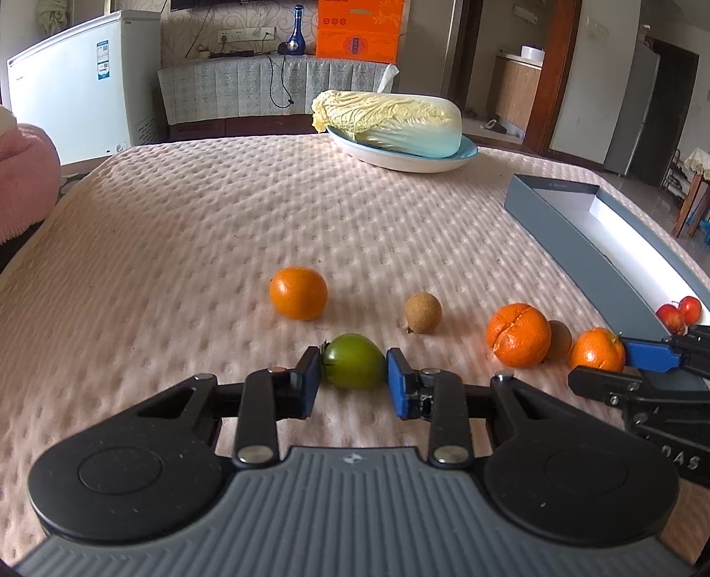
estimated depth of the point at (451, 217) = 0.307 m
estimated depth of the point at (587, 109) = 2.017 m
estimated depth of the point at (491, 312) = 0.214 m
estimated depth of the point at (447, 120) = 0.368 m
